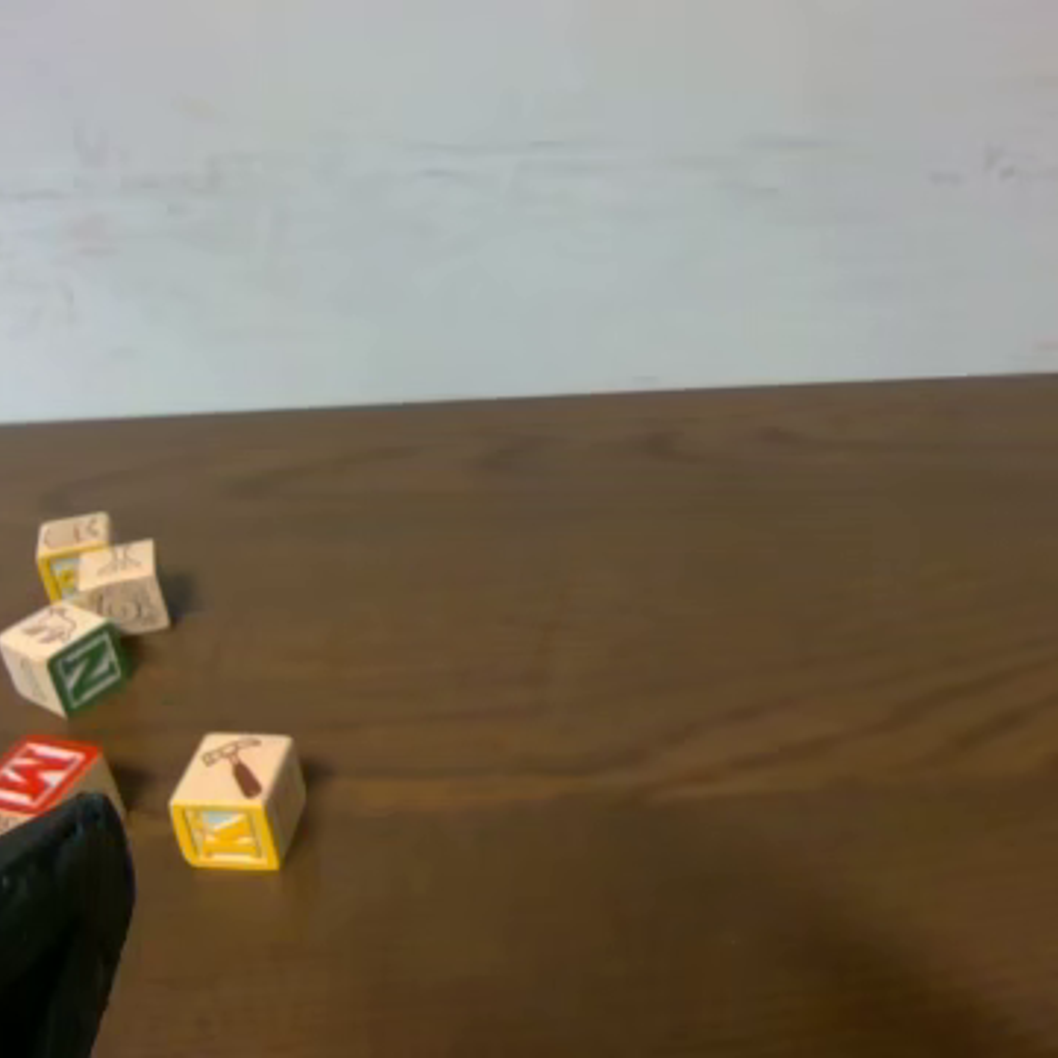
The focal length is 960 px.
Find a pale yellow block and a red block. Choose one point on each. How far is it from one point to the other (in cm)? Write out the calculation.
Pale yellow block: at (233, 794), depth ≈ 28.9 cm
Red block: at (36, 786), depth ≈ 29.1 cm
Offset in the image plane ≈ 6.2 cm
Depth offset = 29.1 − 28.9 = 0.2 cm
Straight-line distance = √(offset in the image plane² + depth offset²) = √(6.2² + 0.2²) = 6.2 cm
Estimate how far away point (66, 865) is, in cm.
8.4
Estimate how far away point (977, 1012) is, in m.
0.255
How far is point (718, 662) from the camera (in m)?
0.384
